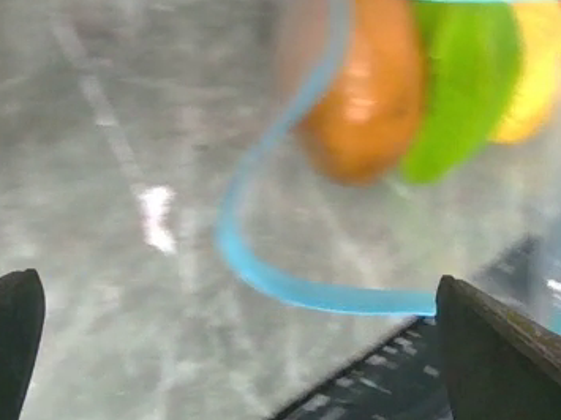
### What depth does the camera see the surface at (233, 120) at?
Its depth is about 31.9 centimeters.

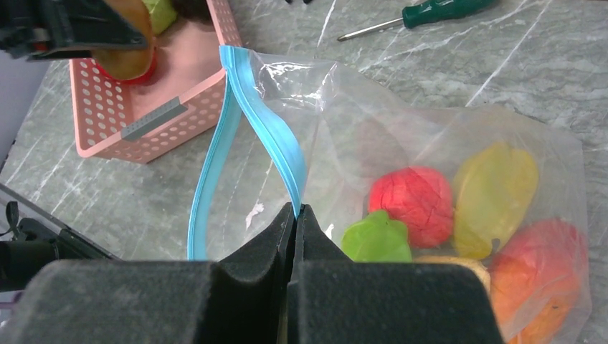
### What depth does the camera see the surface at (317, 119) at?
Its depth is about 32.5 centimeters.

